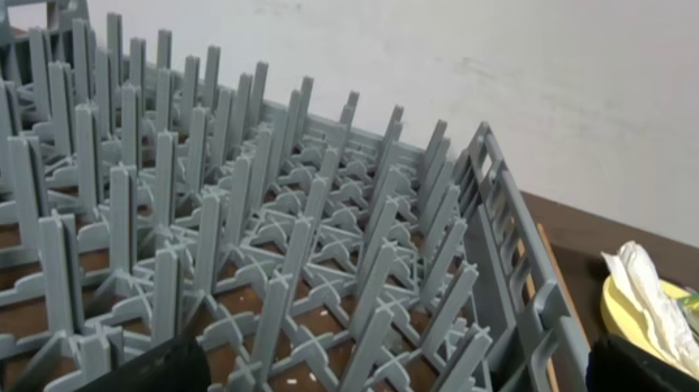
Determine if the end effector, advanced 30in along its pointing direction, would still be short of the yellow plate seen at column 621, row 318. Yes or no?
no
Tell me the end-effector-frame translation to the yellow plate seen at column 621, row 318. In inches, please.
right by 9.1in, then down by 8.4in, then forward by 10.3in
